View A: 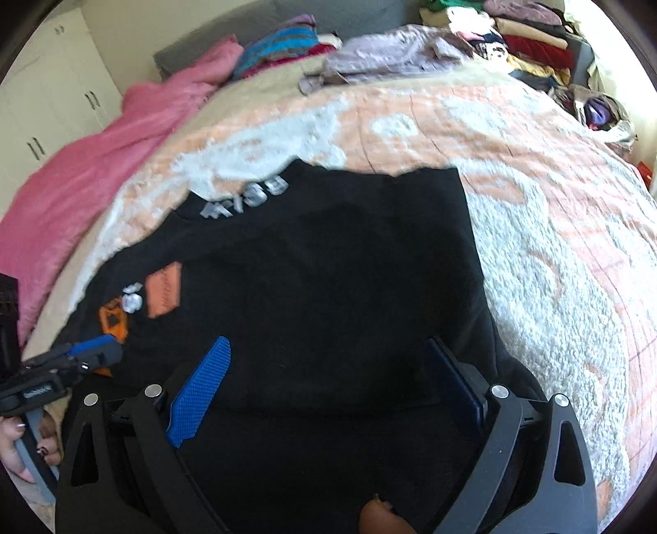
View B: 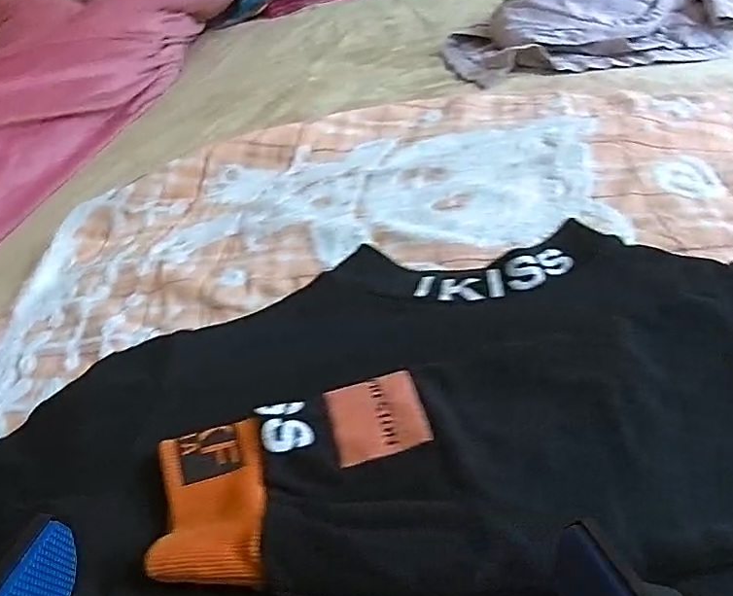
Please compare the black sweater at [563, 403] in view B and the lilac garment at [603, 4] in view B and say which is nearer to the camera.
The black sweater

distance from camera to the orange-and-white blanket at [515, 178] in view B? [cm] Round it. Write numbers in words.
Forty-five centimetres

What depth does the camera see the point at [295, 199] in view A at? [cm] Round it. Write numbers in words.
Twenty-one centimetres

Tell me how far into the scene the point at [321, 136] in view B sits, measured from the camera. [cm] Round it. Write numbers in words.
Fifty-eight centimetres

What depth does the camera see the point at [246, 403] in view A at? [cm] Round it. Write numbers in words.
Twelve centimetres

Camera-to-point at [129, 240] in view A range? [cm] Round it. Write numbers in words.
Twenty-nine centimetres

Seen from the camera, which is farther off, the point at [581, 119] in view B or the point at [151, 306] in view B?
The point at [581, 119] in view B

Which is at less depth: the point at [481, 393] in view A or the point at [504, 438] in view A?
The point at [504, 438] in view A

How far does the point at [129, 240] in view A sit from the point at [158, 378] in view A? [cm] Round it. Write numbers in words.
Twenty-six centimetres

